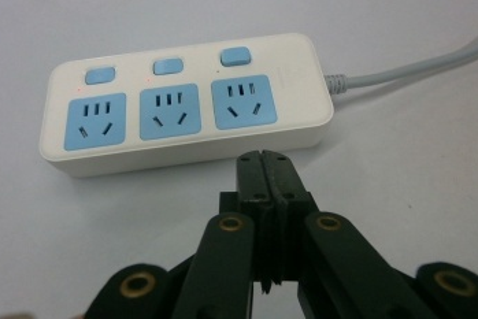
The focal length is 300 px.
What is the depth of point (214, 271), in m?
0.057
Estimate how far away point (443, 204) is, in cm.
17.1
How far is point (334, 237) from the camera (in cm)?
6.7
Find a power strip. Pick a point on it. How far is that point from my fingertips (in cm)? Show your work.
Where the fingertips would meet: pixel (263, 171), depth ≈ 11.2 cm
Power strip: pixel (210, 101), depth ≈ 17.0 cm
Ahead = object depth − fingertip depth = 17.0 − 11.2 = 5.8 cm
Right of the fingertips ≈ -2.5 cm
Down from the fingertips ≈ -3.7 cm
Straight-line distance = √(ahead² + right² + down²) = √(5.8² + (-2.5)² + (-3.7)²) = 7.3 cm
